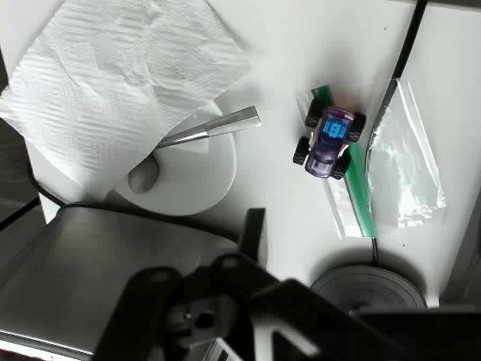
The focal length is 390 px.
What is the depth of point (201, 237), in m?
0.434
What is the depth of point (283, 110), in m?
0.381
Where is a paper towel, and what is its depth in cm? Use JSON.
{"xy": [135, 57], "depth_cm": 37.1}
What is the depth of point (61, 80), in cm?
40.1
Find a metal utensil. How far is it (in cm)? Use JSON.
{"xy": [242, 120], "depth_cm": 37.7}
